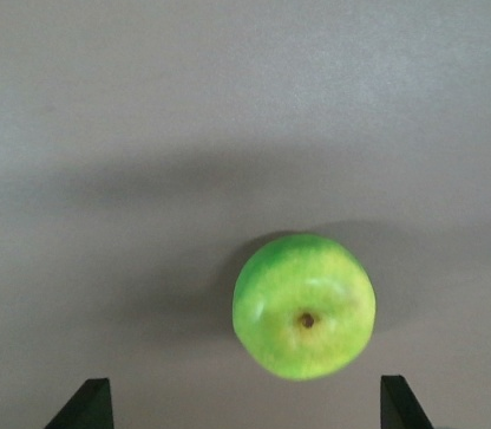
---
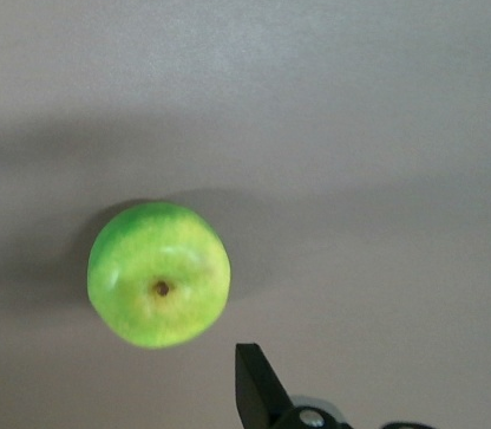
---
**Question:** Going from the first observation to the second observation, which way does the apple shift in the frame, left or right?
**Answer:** Left.

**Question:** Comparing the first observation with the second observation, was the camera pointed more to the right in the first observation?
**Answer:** No.

